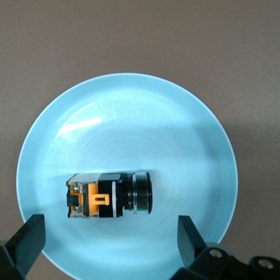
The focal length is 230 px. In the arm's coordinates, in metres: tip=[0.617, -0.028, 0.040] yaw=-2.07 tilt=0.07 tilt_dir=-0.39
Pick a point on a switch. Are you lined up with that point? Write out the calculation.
Switch: pixel (106, 197)
Spot straight below the gripper: (114, 208)
Error right in the picture: about -0.004 m
Error up in the picture: about 0.020 m
Picture right, in the arm's axes = (cos(yaw), sin(yaw)) = (cos(-2.07), sin(-2.07)) = (-0.479, -0.878)
Picture up, in the arm's axes = (-sin(yaw), cos(yaw)) = (0.878, -0.479)
Move = error right * picture right + error up * picture up = -0.004 * (-0.479, -0.878) + 0.020 * (0.878, -0.479) = (0.019, -0.006) m
New position = tip + move = (0.617, -0.028) + (0.019, -0.006) = (0.636, -0.034) m
Length of the move = sqrt(0.019^2 + (-0.006)^2) = 0.01992 m
Lined up (within 0.02 m)? 0.01992 < 0.02, so yes
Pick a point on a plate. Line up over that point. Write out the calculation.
Plate: pixel (129, 129)
Spot straight below the gripper: (114, 208)
Error right in the picture: about 0.015 m
Error up in the picture: about 0.073 m
Picture right, in the arm's axes = (cos(yaw), sin(yaw)) = (cos(-2.07), sin(-2.07)) = (-0.479, -0.878)
Picture up, in the arm's axes = (-sin(yaw), cos(yaw)) = (0.878, -0.479)
Move = error right * picture right + error up * picture up = 0.015 * (-0.479, -0.878) + 0.073 * (0.878, -0.479) = (0.057, -0.048) m
New position = tip + move = (0.617, -0.028) + (0.057, -0.048) = (0.674, -0.076) m
Length of the move = sqrt(0.057^2 + (-0.048)^2) = 0.075 m
Lined up before moving (within 0.02 m)? 0.075 >= 0.02, so no
